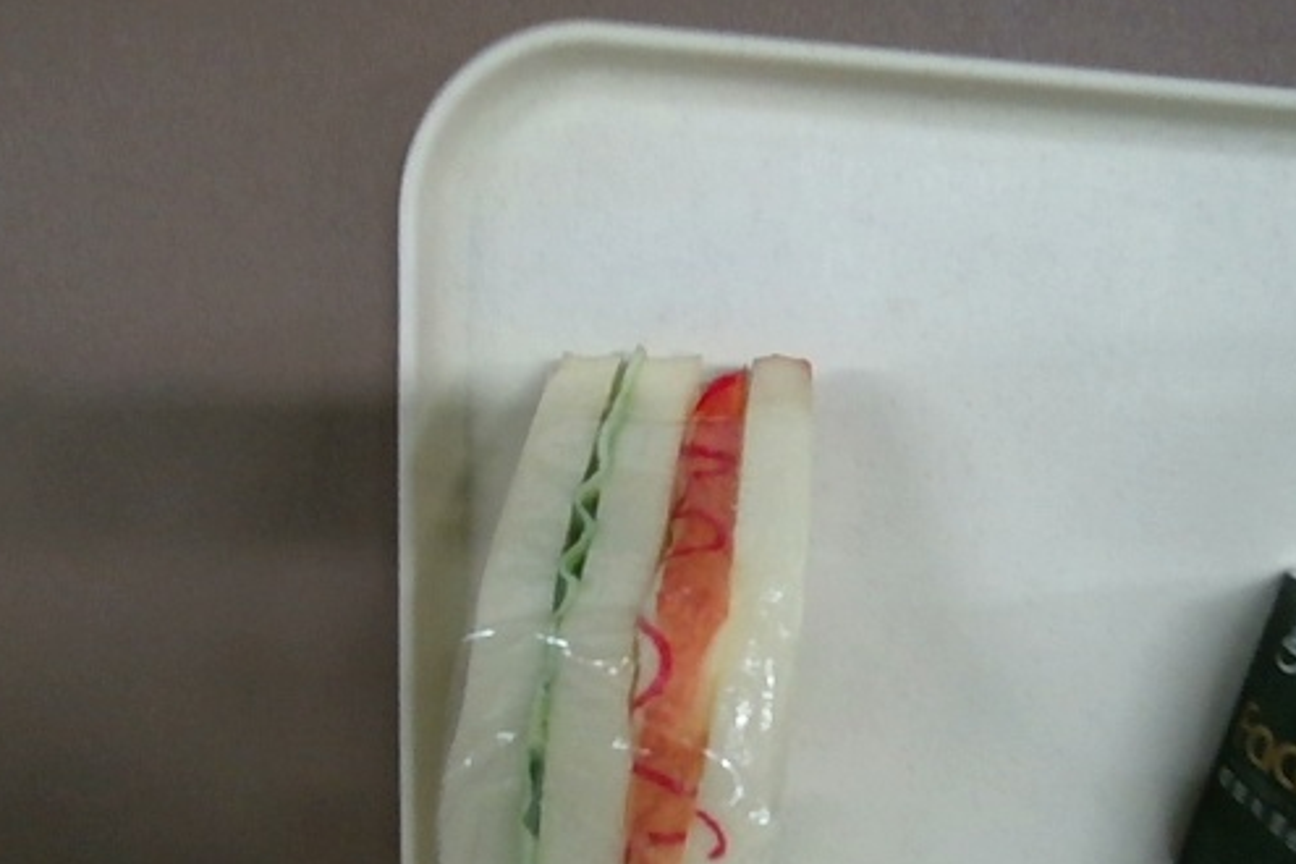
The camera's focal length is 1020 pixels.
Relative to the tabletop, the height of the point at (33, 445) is 0 cm.
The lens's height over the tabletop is 20 cm.
